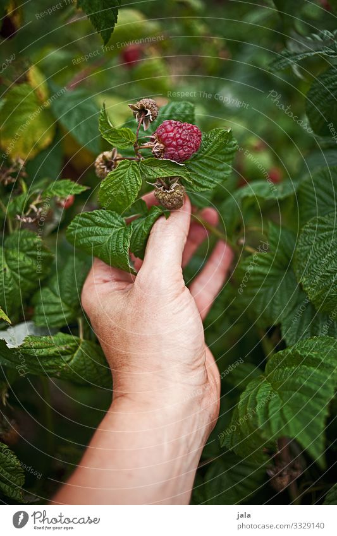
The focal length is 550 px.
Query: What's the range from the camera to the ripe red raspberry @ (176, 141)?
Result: 240 millimetres.
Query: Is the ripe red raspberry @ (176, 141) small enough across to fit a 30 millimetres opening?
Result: Yes.
